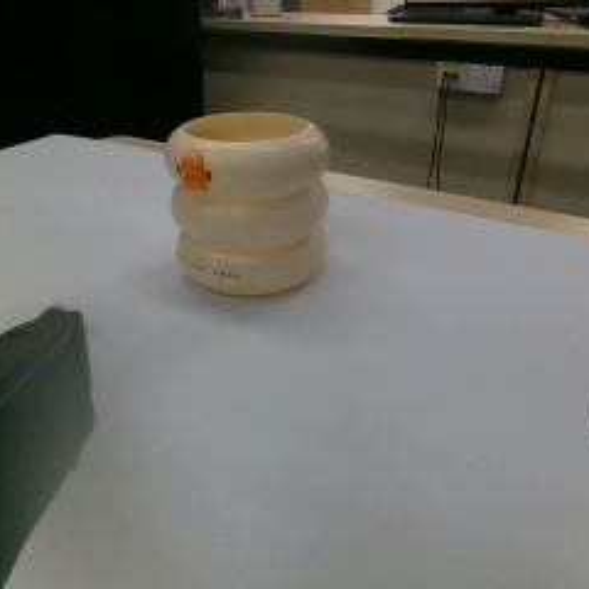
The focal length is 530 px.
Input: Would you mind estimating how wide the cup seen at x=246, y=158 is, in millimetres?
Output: About 96 millimetres across.
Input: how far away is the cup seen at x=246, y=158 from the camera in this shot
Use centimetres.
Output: I'd say 29.7 centimetres.
